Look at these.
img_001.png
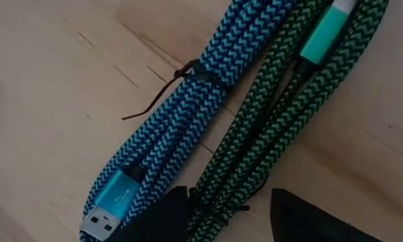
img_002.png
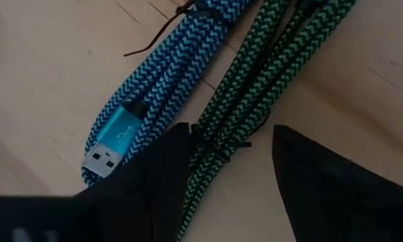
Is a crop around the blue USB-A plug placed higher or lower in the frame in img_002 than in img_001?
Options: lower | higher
higher
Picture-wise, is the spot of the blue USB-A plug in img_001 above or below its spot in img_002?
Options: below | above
below
